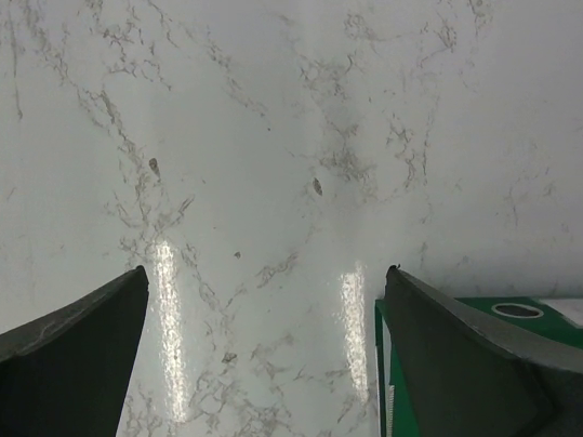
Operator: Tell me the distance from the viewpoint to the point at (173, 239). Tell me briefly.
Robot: Close to 32.9 cm.
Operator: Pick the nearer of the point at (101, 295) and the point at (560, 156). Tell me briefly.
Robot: Looks like the point at (101, 295).
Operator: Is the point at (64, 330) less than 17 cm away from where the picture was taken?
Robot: Yes
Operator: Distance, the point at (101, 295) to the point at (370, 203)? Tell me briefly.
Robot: Roughly 23.9 cm.
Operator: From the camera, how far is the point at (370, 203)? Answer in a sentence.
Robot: Its depth is about 32.2 cm.
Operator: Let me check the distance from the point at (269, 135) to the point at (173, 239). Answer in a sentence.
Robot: It's about 11.1 cm.
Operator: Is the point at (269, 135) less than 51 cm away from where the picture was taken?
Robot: Yes
